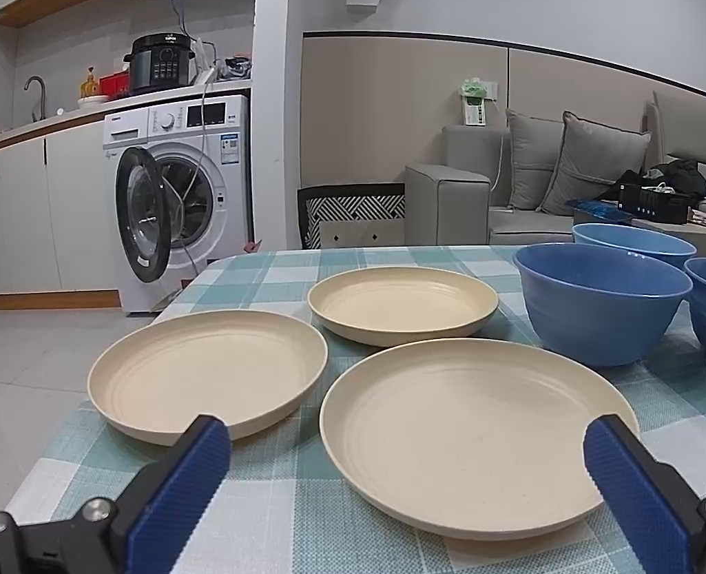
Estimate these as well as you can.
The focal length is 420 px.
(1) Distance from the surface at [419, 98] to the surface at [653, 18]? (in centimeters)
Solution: 166 centimeters
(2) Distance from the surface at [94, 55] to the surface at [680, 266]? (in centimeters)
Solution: 271 centimeters
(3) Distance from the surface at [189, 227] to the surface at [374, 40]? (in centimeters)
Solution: 125 centimeters
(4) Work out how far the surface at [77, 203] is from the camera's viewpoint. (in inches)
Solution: 62 inches
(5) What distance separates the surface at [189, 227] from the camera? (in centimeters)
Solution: 155 centimeters
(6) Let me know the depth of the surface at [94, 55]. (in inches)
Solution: 72 inches
